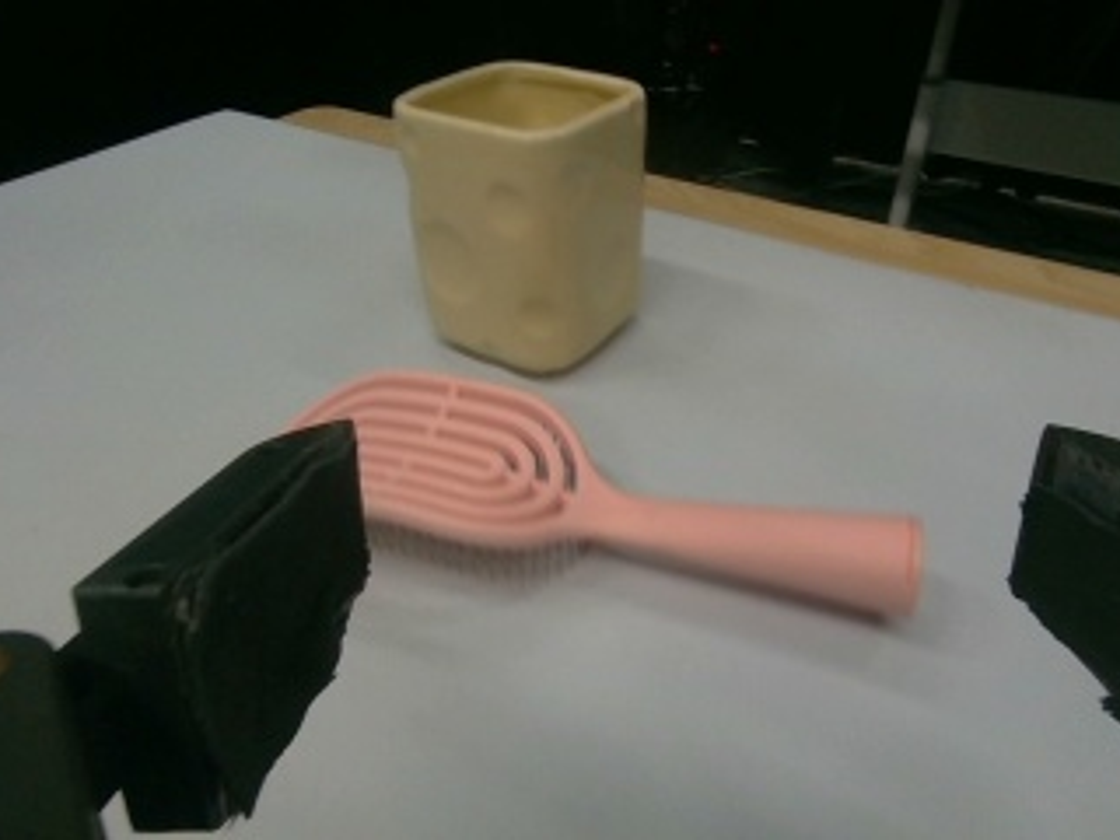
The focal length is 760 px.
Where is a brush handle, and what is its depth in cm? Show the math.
Position in the image: (838, 558)
Edge pixels: (594, 539), (918, 567)
Apparent size = √((918 − 594)² + (567 − 539)²) = 325 px
Actual size ≈ 9.8 cm
Distance from the camera = focal length × actual size / apparent size = 760 × 9.8 / 325 = 22.9 cm
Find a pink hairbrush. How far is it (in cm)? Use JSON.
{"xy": [481, 477], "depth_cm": 24.9}
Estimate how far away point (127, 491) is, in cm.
28.7
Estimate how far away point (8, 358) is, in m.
0.355
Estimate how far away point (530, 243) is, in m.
0.294
